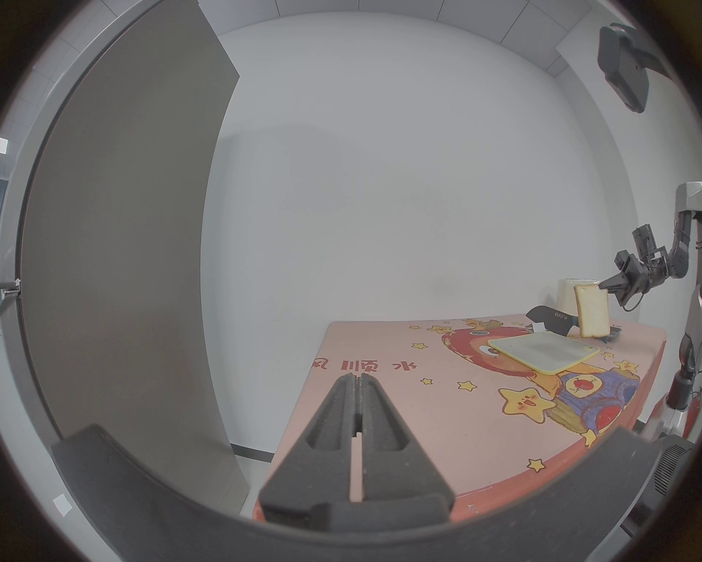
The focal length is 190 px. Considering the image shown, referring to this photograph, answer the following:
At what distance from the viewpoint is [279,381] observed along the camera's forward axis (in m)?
0.667

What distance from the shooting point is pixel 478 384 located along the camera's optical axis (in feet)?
0.780

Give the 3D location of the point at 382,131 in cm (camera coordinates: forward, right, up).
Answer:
(63.1, 12.6, 58.7)

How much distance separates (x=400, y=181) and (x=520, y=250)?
0.595 m

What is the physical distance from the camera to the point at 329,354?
37.9cm

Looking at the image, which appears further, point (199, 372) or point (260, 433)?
point (260, 433)

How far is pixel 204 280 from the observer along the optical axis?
65.1 centimetres

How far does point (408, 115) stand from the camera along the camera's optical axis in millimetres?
626

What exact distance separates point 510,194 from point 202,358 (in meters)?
1.297

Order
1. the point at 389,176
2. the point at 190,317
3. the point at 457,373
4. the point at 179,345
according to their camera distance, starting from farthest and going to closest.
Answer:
the point at 389,176 → the point at 190,317 → the point at 179,345 → the point at 457,373

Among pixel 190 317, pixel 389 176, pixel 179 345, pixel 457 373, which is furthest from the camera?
pixel 389 176

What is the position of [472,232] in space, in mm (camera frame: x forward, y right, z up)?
(644, 469, 180)

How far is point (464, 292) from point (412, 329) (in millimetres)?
276

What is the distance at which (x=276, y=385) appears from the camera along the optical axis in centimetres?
66.7

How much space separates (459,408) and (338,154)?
79.6 cm

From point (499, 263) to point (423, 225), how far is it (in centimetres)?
36.6

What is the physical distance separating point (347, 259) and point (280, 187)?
1.219 feet

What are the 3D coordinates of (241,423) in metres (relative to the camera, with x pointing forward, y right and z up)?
(0.678, -0.503, -0.665)

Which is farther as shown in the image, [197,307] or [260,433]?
[260,433]

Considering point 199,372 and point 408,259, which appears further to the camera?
point 408,259

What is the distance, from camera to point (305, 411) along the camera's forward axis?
20.4 centimetres

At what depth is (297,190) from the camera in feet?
2.107

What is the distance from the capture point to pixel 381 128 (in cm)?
63.0
